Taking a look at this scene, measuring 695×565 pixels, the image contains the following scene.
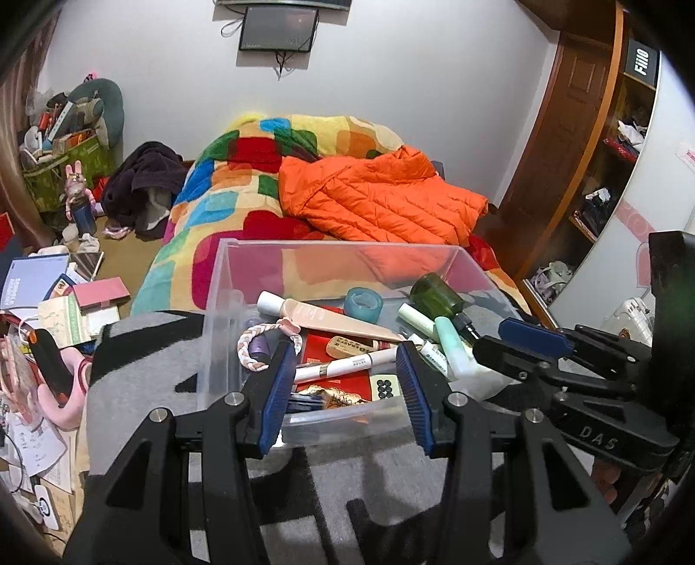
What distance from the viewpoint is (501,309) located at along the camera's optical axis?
231 millimetres

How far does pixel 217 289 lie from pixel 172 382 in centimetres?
9.3

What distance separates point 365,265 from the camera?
0.882 feet

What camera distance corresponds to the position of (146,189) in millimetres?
624

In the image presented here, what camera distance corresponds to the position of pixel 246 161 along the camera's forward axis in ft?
2.136

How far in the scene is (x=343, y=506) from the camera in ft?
0.440

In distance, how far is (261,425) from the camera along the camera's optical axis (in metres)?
0.067

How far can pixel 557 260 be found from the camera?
133.0 centimetres

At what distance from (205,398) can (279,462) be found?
0.085 metres

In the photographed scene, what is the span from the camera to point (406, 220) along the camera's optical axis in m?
0.525

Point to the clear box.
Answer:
(348, 257)

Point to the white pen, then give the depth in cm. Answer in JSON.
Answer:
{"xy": [335, 367], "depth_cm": 18.2}

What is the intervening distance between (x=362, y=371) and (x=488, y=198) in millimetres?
2584

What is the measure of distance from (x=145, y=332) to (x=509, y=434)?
283 mm

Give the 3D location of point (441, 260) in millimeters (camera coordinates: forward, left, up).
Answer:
(293, -108, 24)

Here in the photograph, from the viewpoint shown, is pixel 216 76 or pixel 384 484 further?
pixel 216 76

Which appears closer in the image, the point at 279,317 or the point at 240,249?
the point at 240,249

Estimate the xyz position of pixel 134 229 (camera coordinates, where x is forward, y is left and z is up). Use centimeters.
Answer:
(67.2, 71.7, 17.2)

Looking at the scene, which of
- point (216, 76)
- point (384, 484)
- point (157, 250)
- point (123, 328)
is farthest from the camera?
point (216, 76)
